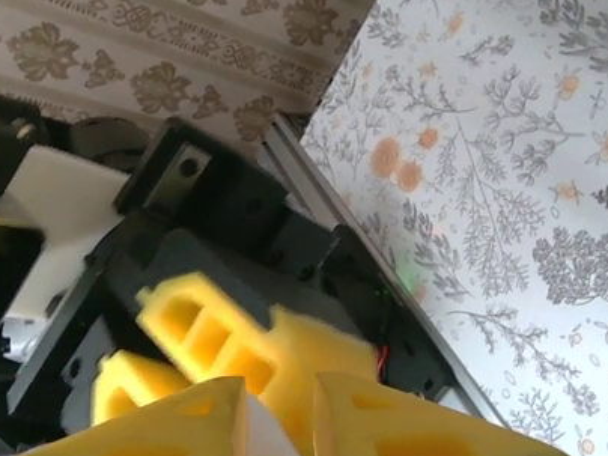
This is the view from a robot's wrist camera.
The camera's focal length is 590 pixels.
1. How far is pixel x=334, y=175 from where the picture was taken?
25.0 inches
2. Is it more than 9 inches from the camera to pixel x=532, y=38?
yes
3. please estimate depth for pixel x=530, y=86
17.7 inches
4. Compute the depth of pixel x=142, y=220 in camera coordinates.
6.3 inches
